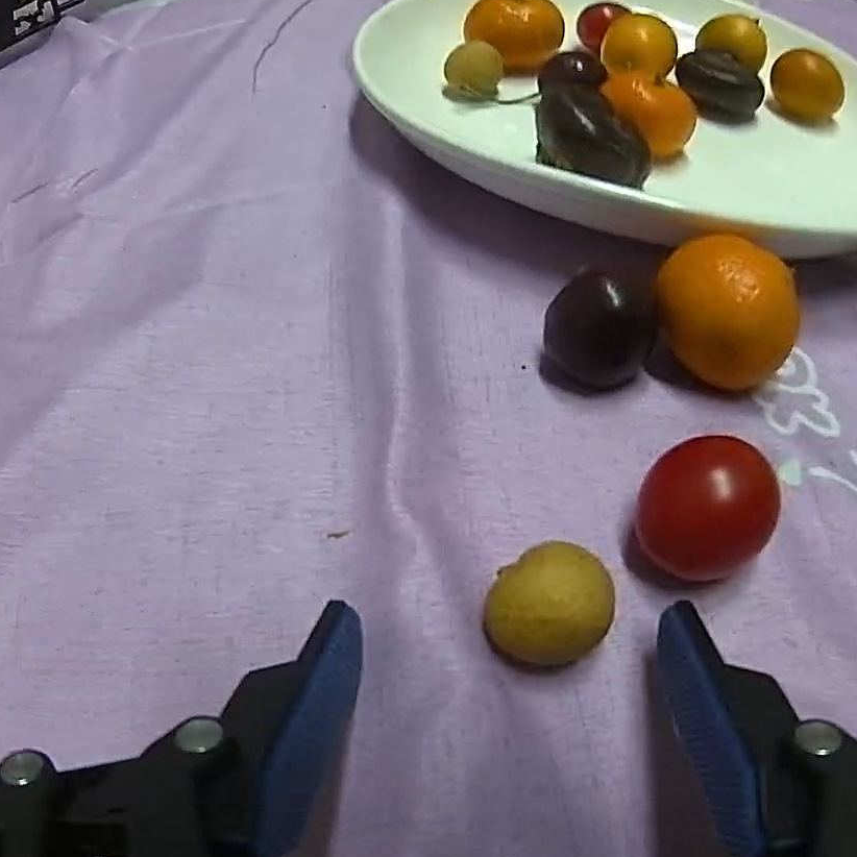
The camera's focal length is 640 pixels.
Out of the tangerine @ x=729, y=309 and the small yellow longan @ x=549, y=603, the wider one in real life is the tangerine.
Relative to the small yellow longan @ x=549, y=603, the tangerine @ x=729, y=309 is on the right in the image.
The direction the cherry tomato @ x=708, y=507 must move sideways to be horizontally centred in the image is left.
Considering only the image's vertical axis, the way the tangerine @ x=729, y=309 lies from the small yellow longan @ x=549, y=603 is up.
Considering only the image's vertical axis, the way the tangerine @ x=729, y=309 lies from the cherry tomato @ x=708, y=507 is up.
